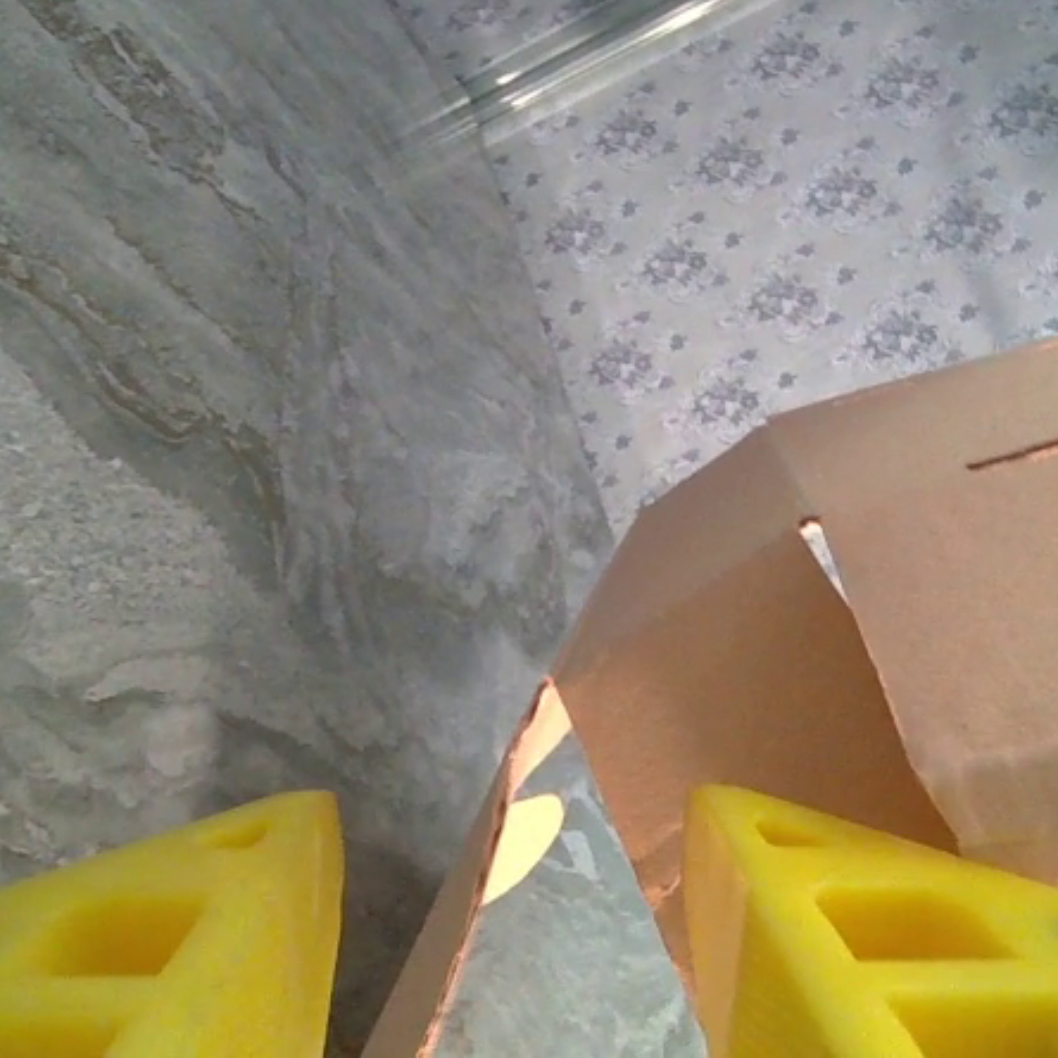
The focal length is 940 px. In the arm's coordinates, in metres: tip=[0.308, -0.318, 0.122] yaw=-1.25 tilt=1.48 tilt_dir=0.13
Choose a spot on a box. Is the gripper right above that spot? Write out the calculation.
Box: pixel (959, 609)
Spot straight below the gripper: (507, 839)
Offset right in the picture ≈ 0.003 m
Offset up in the picture ≈ 0.014 m
Picture right, in the arm's axes = (cos(yaw), sin(yaw)) = (cos(-1.25), sin(-1.25)) = (0.315, -0.949)
Picture up, in the arm's axes = (-sin(yaw), cos(yaw)) = (0.949, 0.315)
Move = offset right * picture right + offset up * picture up = 0.003 * (0.315, -0.949) + 0.014 * (0.949, 0.315) = (0.014, 0.002) m
New position = tip + move = (0.308, -0.318) + (0.014, 0.002) = (0.322, -0.316) m
Length of the move = sqrt(0.014^2 + 0.002^2) = 0.014 m
Lined up (within 0.02 m)? 0.014 < 0.02, so yes
